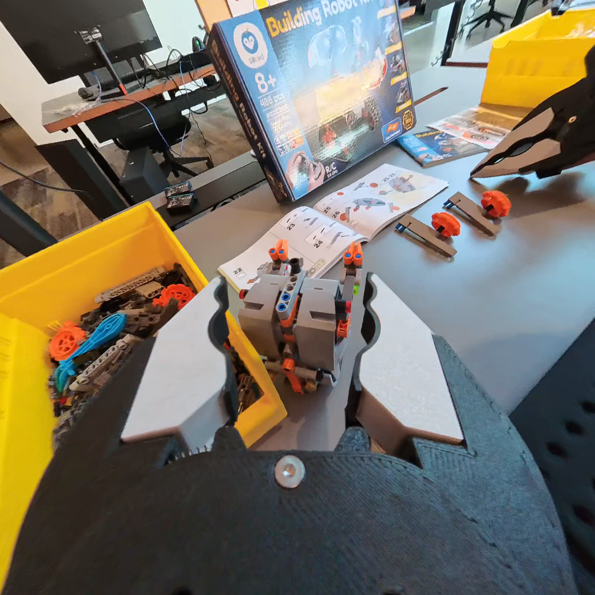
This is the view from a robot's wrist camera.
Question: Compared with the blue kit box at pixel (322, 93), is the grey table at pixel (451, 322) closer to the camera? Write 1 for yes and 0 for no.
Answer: 1

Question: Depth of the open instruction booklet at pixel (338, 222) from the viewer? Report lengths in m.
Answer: around 0.371 metres

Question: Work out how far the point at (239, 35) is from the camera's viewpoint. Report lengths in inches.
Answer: around 12.2 inches

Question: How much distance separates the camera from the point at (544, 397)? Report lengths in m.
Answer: around 0.189 metres

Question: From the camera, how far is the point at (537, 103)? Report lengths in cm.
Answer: around 48.7 centimetres

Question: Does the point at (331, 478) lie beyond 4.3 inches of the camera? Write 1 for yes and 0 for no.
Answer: 0

